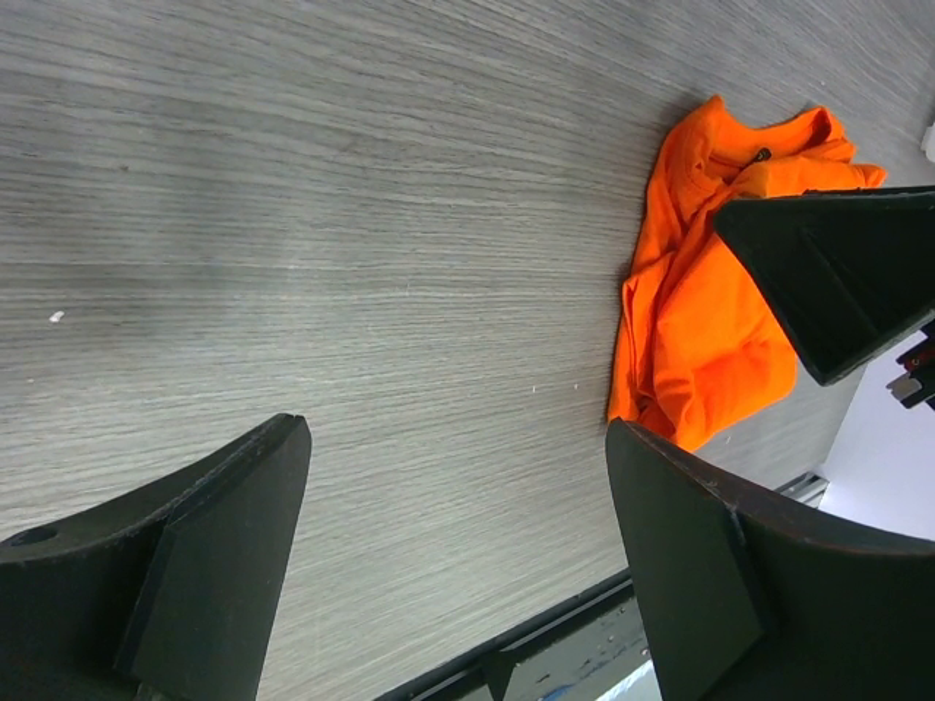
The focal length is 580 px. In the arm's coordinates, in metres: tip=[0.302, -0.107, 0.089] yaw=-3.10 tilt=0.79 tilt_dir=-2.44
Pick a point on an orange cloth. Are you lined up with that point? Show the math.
Orange cloth: at (706, 357)
Where the gripper would land if lowered straight down: (322, 335)
Offset right in the image ≈ 0.224 m
Offset up in the image ≈ -0.061 m
Image right, in the arm's axes = (cos(yaw), sin(yaw)) = (cos(-3.10), sin(-3.10)) = (-0.999, -0.042)
Image up, in the arm's axes = (-sin(yaw), cos(yaw)) = (0.042, -0.999)
Move = offset right * image right + offset up * image up = 0.224 * (-0.999, -0.042) + (-0.061) * (0.042, -0.999) = (-0.226, 0.052) m
New position = tip + move = (0.302, -0.107) + (-0.226, 0.052) = (0.076, -0.055) m
Distance to move = sqrt((-0.226)^2 + 0.052^2) = 0.232 m
Lined up (within 0.02 m)? 0.232 >= 0.02, so no
